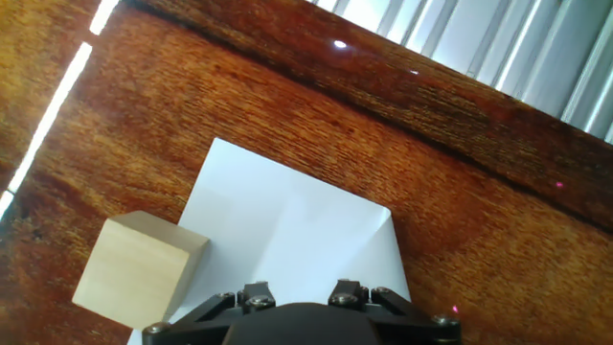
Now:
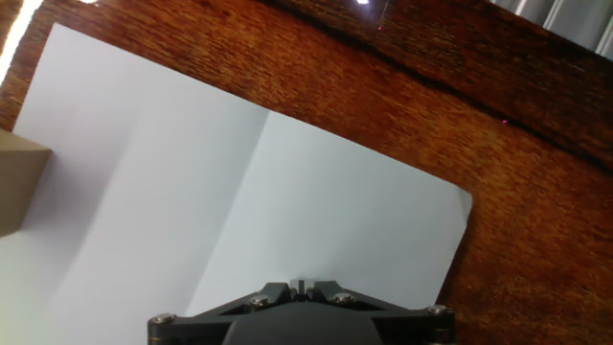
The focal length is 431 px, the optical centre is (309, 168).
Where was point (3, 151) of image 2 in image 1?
[194, 250]
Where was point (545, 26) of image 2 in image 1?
[606, 140]
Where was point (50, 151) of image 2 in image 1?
[208, 241]
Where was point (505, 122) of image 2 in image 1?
[578, 219]
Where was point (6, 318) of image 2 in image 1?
out of view
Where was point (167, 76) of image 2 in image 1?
[303, 179]
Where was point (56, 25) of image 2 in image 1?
[216, 138]
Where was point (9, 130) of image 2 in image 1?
[175, 223]
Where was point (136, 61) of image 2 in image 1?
[279, 168]
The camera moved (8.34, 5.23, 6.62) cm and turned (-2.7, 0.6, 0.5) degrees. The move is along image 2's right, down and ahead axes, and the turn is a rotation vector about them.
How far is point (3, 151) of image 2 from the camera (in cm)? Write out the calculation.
Same point in image 1: (194, 250)
Lens distortion: small
With the camera's turn undone = (194, 250) rotated by (2.7, -0.6, -0.5) degrees = (191, 230)
Shift in x = 191 - 3 = 188 px
Pixels from centre = 191 - 309 = -118 px
Depth = (focal length · move right - pixels from centre · move ahead) / shift = (431 · 8.34 - (-118) · 6.62) / 188 = (3594.54 - (-781.16)) / 188 = 4375.7 / 188 = 23.3 cm
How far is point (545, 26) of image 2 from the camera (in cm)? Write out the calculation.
Same point in image 1: (606, 140)
Lens distortion: small
With the camera's turn undone = (606, 140) rotated by (2.7, -0.6, -0.5) degrees = (600, 117)
Shift in y = 117 - 26 = 91 px
Pixels from centre = 117 - 168 = -51 px
Depth = (focal length · move down - pixels from centre · move ahead) / shift = (431 · 5.23 - (-51) · 6.62) / 91 = (2254.13 - (-337.62)) / 91 = 2591.75 / 91 = 28.5 cm
